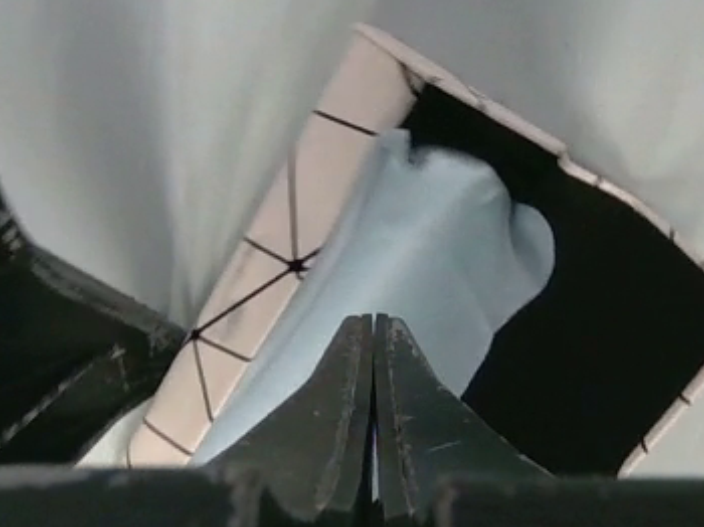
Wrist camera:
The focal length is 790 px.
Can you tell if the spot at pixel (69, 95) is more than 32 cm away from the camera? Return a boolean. false
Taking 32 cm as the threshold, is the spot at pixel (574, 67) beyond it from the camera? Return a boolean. false
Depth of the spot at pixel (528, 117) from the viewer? The depth is 17.9 cm.
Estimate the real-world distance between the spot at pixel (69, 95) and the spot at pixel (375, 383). Just about 15.6 cm.
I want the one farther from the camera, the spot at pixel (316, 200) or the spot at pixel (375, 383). Probably the spot at pixel (316, 200).
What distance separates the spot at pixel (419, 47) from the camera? Somewhere near 18.4 cm.
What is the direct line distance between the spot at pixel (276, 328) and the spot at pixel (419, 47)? About 7.4 cm, straight-line.
